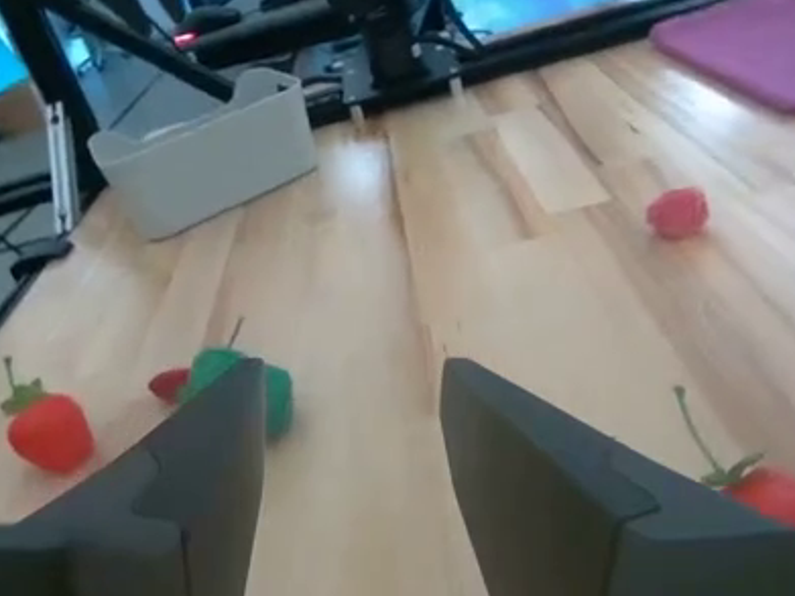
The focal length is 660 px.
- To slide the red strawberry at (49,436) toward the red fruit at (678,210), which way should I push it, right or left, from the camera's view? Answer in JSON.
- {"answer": "right"}
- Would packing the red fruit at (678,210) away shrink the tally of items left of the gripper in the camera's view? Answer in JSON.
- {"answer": "no"}
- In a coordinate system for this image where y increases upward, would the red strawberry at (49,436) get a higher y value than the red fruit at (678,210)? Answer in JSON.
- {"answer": "no"}
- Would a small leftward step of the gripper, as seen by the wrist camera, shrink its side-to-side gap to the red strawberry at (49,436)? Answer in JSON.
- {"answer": "yes"}
